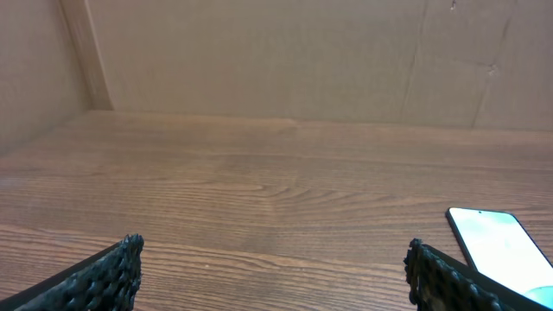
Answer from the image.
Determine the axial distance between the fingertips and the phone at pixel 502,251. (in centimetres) 14.6 cm.
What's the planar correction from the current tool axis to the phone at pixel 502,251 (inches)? 9.2 in to the right, 5.7 in down.
